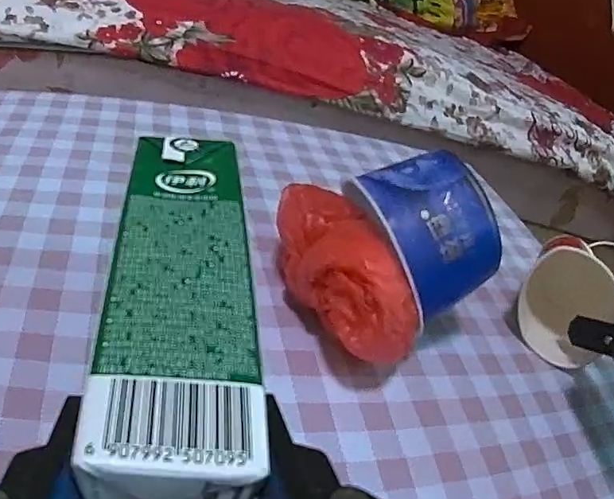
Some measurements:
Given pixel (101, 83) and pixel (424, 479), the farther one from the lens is pixel (101, 83).
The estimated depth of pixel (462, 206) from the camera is 206 millimeters.
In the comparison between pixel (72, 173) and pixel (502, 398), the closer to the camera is pixel (502, 398).
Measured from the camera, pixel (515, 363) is 267 millimeters away.
